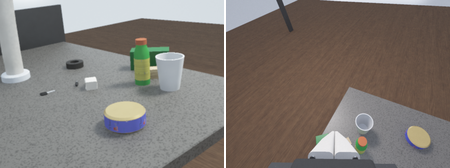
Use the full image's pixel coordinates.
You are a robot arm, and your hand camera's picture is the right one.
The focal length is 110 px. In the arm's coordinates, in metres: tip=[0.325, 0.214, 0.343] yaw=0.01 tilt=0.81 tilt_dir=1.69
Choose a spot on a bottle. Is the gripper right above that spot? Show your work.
Bottle: pixel (361, 145)
Spot straight below the gripper: (344, 162)
Error right in the picture ≈ 0.059 m
Error up in the picture ≈ 0.037 m
Picture right, in the arm's axes = (cos(yaw), sin(yaw)) = (cos(0.01), sin(0.01)) = (1.000, 0.010)
Picture up, in the arm's axes = (-sin(yaw), cos(yaw)) = (-0.010, 1.000)
Move = error right * picture right + error up * picture up = 0.059 * (1.000, 0.010) + 0.037 * (-0.010, 1.000) = (0.059, 0.038) m
New position = tip + move = (0.325, 0.214) + (0.059, 0.038) = (0.384, 0.252) m
Distance to move = sqrt(0.059^2 + 0.038^2) = 0.070 m
Lined up (within 0.02 m)? 0.070 >= 0.02, so no
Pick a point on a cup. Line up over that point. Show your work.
Cup: pixel (364, 123)
Spot straight below the gripper: (344, 162)
Error right in the picture ≈ 0.096 m
Error up in the picture ≈ 0.153 m
Picture right, in the arm's axes = (cos(yaw), sin(yaw)) = (cos(0.01), sin(0.01)) = (1.000, 0.010)
Picture up, in the arm's axes = (-sin(yaw), cos(yaw)) = (-0.010, 1.000)
Move = error right * picture right + error up * picture up = 0.096 * (1.000, 0.010) + 0.153 * (-0.010, 1.000) = (0.094, 0.154) m
New position = tip + move = (0.325, 0.214) + (0.094, 0.154) = (0.419, 0.368) m
Distance to move = sqrt(0.094^2 + 0.154^2) = 0.180 m
Lined up already (within 0.02 m)? 0.180 >= 0.02, so no
